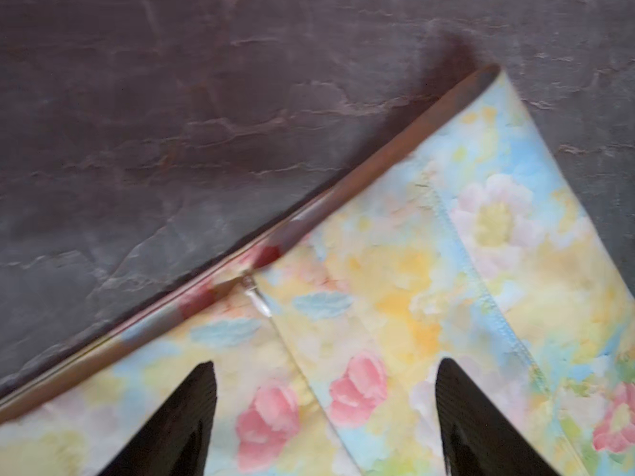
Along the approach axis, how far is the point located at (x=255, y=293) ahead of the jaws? About 54 mm.
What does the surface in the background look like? It is a dark grey-brown surface with uneven, crack-like lines across it.
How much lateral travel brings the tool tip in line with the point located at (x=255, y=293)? Left 31 mm.
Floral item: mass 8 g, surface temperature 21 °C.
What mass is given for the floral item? 8 g
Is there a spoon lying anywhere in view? No, there is no spoon in view.
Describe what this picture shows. A flat item covered in a pastel floral pattern, with a brown edge and seams running across it, lies on a dark surface. Two black gripper fingers reach in from the bottom of the picture.
